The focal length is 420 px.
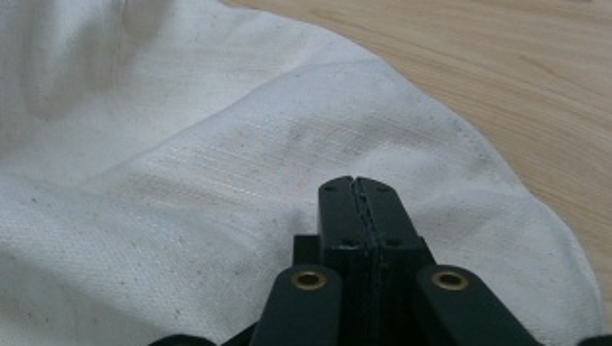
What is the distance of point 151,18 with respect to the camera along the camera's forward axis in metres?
0.206

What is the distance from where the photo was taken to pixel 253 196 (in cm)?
15.3

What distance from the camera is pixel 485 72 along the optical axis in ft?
0.665

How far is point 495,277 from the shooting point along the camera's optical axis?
11.4 centimetres

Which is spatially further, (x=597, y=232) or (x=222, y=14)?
(x=222, y=14)

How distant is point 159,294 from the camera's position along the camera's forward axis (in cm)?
9.4

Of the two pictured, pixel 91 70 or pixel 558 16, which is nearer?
pixel 91 70

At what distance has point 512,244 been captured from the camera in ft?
0.389

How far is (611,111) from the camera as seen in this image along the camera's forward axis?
0.595 feet

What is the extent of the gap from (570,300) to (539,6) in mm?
184

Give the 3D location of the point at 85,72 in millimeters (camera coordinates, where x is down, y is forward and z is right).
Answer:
(-45, 192, -99)

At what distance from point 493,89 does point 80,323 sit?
189mm

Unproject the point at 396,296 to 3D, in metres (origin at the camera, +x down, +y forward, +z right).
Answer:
(0.023, 0.077, 0.017)

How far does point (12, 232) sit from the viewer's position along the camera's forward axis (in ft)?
0.333

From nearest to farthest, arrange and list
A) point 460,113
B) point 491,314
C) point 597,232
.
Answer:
point 491,314 → point 597,232 → point 460,113

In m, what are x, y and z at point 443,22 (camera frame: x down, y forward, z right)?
(-0.082, 0.228, 0.075)

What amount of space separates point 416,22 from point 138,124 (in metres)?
0.154

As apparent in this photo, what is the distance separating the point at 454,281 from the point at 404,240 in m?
0.012

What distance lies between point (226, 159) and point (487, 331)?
0.115 meters

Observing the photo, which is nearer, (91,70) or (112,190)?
(112,190)

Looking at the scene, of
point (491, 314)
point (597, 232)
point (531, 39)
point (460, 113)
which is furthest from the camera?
point (531, 39)

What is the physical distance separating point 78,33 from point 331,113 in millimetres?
120

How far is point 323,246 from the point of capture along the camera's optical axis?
79mm
